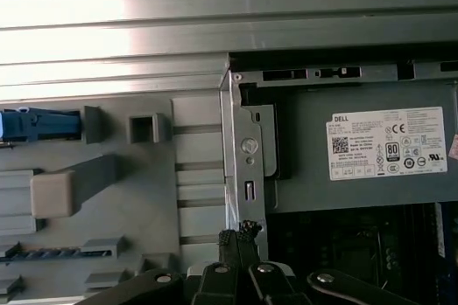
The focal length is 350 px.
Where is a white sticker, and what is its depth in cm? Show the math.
Position in the image: (384, 142)
Opposite edges: (327, 147), (444, 138)
Size in pixels = sqrt((444 - 327)**2 + (147 - 138)**2) = 117 px
True size ~ 7.7 cm
Depth = focal length * true size / size in pixels = 350 * 7.7 / 117 = 23.0 cm
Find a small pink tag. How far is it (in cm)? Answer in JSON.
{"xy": [457, 144], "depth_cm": 22.2}
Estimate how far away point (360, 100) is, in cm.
22.2
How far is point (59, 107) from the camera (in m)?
0.370
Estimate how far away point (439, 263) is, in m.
0.343
